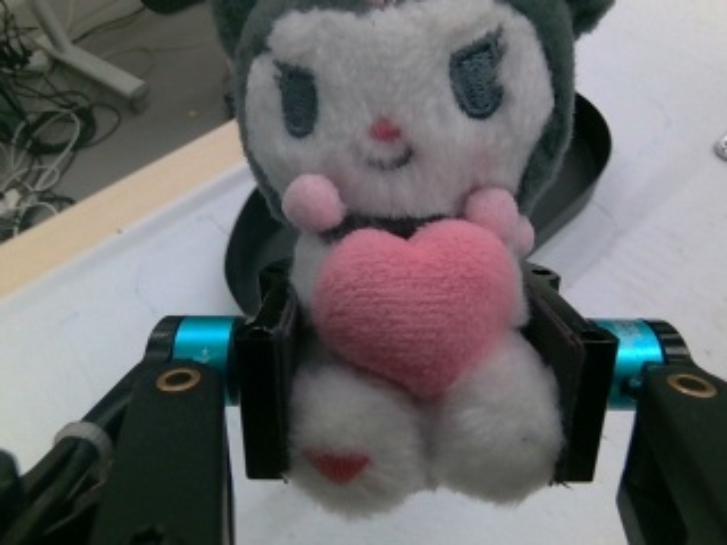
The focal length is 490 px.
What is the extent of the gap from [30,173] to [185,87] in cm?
50.8

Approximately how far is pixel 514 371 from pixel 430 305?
0.062 ft

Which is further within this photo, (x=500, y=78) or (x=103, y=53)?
(x=103, y=53)

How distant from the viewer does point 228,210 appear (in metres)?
0.36

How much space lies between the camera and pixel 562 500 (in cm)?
24.7

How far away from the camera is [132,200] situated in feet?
1.31

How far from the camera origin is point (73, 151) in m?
1.37

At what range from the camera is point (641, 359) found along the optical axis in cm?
8.2

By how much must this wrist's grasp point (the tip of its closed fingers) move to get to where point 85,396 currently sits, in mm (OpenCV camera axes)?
(-173, 66, 175)

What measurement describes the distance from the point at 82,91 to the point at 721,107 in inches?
65.55

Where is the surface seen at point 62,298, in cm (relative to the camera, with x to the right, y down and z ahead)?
(-20.3, 1.8, 32.9)

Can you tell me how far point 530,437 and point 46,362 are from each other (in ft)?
1.06

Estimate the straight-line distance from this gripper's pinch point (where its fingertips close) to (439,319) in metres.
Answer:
0.04

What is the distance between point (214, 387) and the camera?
0.230ft

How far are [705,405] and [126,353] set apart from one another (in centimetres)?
30.9

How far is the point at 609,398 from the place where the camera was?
81 mm

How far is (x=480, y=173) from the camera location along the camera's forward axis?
0.08m

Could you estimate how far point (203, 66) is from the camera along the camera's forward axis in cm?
157.9

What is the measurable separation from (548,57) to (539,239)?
10.01 inches

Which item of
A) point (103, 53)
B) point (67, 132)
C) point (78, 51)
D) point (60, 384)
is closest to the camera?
point (60, 384)

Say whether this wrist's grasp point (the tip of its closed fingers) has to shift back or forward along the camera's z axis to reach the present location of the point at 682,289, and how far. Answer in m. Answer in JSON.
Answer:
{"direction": "forward", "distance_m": 0.196}

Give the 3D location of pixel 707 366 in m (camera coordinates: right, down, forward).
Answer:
(0.196, 0.054, 0.281)

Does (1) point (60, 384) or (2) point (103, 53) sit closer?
(1) point (60, 384)

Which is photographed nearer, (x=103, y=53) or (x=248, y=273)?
(x=248, y=273)

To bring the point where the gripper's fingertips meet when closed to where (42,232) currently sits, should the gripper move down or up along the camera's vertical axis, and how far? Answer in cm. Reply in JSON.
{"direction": "up", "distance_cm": 3.9}

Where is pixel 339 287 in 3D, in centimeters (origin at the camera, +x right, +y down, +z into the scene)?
(-0.3, 0.2, 7.2)

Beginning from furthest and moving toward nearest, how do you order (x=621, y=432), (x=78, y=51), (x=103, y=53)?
(x=103, y=53) > (x=78, y=51) > (x=621, y=432)
